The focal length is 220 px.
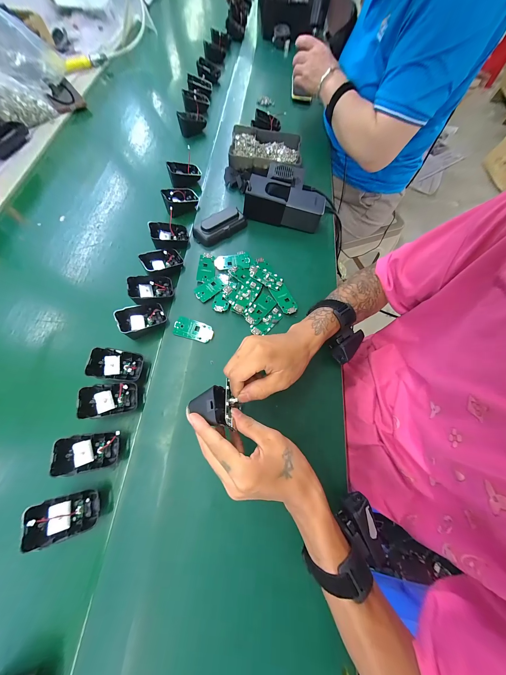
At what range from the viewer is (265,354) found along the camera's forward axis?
0.25 m

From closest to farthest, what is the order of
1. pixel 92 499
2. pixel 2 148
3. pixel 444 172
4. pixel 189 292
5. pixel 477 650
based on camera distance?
pixel 477 650 < pixel 92 499 < pixel 189 292 < pixel 2 148 < pixel 444 172

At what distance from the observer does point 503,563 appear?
196 millimetres

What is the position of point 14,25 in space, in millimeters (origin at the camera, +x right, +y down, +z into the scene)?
(-500, -655, 459)

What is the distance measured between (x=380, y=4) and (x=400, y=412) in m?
0.79

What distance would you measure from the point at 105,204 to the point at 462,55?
71.1cm

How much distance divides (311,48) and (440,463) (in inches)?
32.73

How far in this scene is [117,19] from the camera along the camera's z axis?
78.5 centimetres

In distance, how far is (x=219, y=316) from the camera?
0.37 m

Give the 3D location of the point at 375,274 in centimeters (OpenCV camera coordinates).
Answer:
(19.8, -10.1, 35.4)

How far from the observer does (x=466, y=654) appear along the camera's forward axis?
7.35 inches

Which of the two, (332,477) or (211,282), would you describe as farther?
(211,282)

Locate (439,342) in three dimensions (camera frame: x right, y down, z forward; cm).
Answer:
(24.5, 0.7, 28.7)

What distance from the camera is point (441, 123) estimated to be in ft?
1.66

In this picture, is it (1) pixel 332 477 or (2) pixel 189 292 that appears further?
(2) pixel 189 292

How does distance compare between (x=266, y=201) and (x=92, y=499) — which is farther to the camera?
(x=266, y=201)

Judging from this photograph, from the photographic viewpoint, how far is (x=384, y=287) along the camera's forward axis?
1.141 ft

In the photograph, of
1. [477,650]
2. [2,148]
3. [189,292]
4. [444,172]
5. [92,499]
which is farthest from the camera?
[444,172]

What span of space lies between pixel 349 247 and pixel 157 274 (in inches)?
28.16

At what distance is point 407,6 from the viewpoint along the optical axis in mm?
375

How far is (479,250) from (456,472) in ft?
0.79

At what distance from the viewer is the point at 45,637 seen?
0.802 ft

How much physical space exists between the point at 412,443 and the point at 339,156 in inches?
28.76
